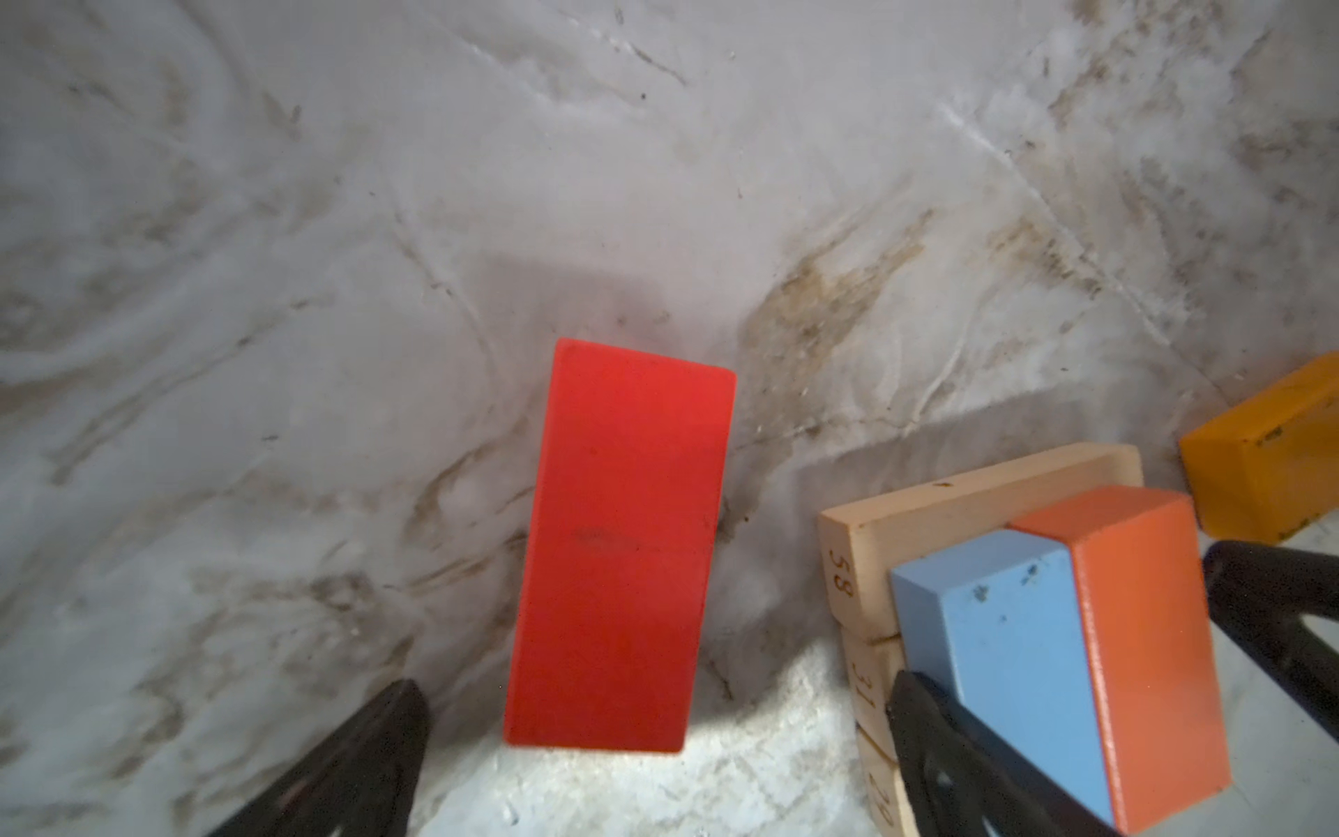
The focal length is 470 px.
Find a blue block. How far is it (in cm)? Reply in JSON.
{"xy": [1014, 653], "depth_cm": 9.0}
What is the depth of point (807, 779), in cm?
11.5
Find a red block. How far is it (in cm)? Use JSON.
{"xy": [615, 552], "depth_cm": 7.5}
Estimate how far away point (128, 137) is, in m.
0.086
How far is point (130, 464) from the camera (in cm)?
8.8
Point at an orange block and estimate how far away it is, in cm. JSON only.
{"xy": [1138, 653], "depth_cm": 9.6}
